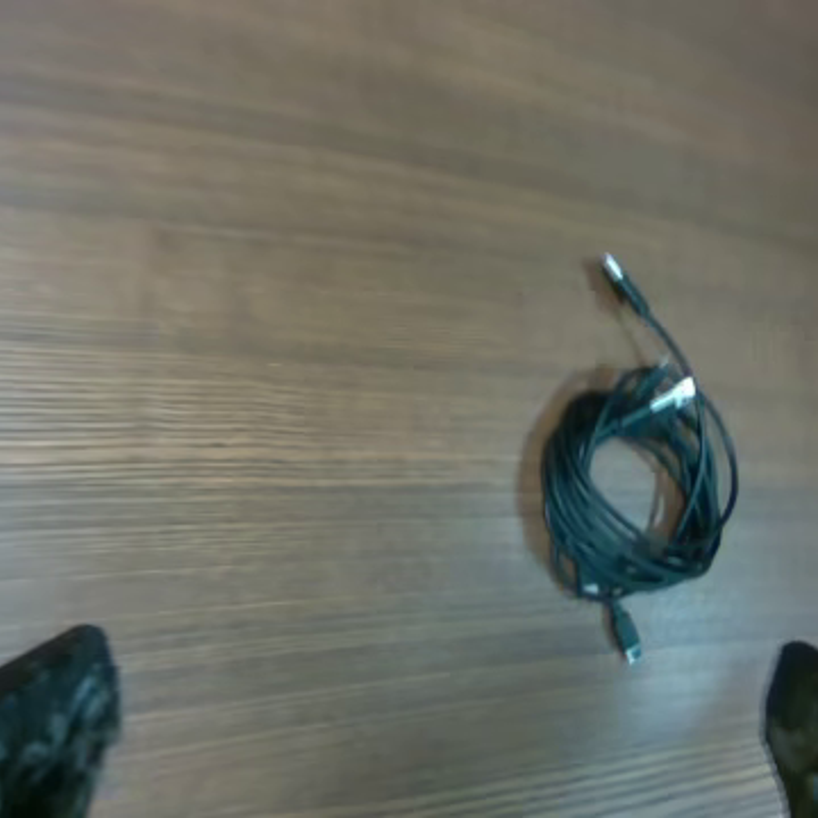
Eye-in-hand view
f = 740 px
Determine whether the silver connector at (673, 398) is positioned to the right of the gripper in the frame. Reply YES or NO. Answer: YES
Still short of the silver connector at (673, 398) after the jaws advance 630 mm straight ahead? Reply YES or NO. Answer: NO
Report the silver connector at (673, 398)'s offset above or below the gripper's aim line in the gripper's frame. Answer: 83 mm down
